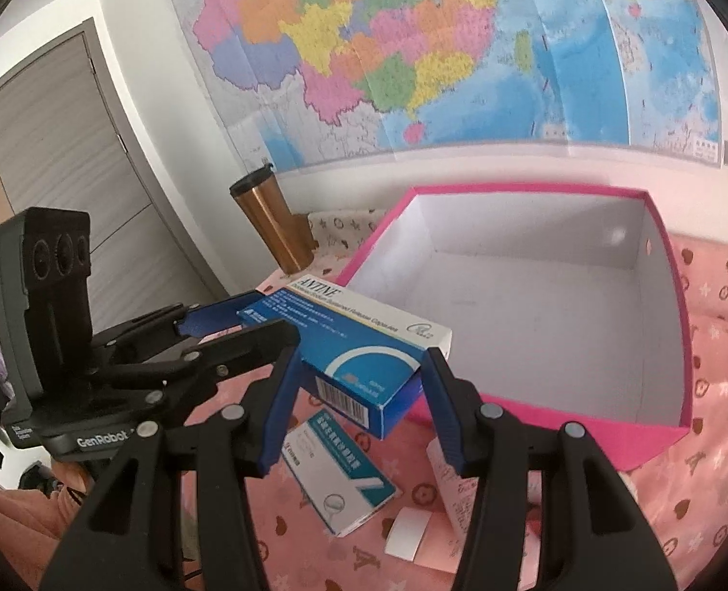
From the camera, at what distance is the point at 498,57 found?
0.699ft

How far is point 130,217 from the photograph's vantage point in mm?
1008

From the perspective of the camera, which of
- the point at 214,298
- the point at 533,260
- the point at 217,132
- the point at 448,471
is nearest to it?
the point at 448,471

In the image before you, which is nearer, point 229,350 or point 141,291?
point 229,350

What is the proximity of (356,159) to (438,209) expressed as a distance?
0.17 meters

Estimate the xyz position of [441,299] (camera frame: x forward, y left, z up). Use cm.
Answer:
(35.1, -9.3, -0.6)

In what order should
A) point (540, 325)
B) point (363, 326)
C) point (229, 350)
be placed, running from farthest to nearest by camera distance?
point (540, 325) → point (363, 326) → point (229, 350)

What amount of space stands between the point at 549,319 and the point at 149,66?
1286 millimetres

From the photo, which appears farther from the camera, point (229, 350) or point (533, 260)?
point (533, 260)

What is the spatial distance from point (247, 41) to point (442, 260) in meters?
0.52

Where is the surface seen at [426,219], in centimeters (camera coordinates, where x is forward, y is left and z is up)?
(38.4, -8.4, 10.1)

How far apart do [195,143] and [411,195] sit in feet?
2.61

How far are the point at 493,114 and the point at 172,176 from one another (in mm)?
1338

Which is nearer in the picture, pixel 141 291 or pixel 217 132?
pixel 217 132

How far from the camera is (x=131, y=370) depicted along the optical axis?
0.305ft

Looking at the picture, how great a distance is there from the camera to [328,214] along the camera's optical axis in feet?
1.79

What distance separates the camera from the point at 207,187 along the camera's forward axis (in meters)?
0.91

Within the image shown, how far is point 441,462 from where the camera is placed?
7.47 inches

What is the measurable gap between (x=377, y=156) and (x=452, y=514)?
17.49 inches

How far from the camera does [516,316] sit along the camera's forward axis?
289 millimetres

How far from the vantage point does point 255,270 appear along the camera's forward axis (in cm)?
115.7

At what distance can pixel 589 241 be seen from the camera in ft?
0.87

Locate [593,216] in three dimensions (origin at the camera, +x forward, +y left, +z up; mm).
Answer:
(241, -246, 81)
